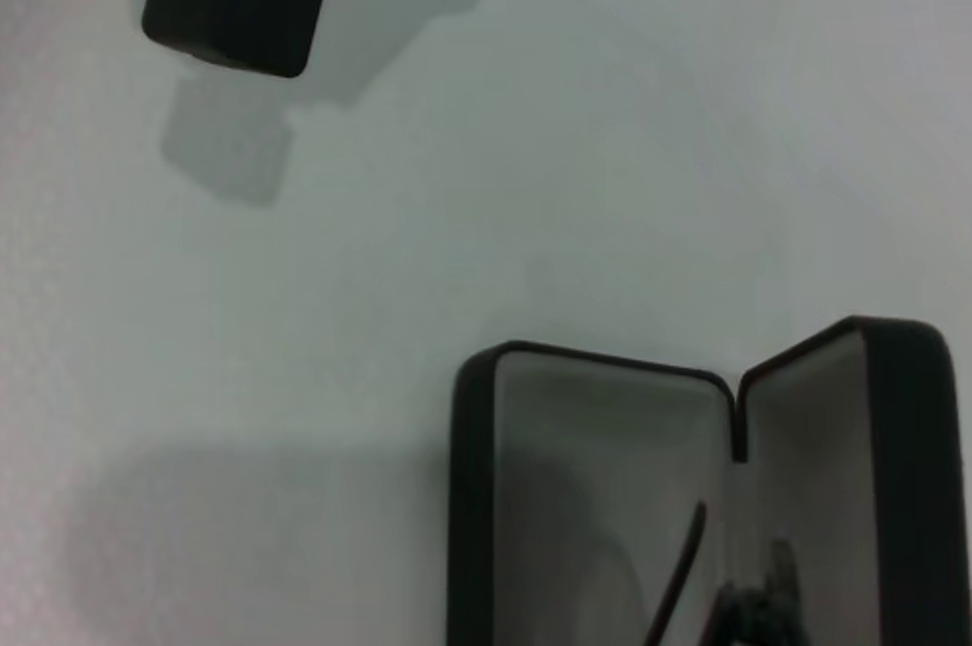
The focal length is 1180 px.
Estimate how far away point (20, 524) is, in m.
0.203
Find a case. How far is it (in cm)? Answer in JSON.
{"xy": [585, 456], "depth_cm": 26.3}
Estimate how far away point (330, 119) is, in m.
0.250
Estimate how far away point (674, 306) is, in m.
0.294
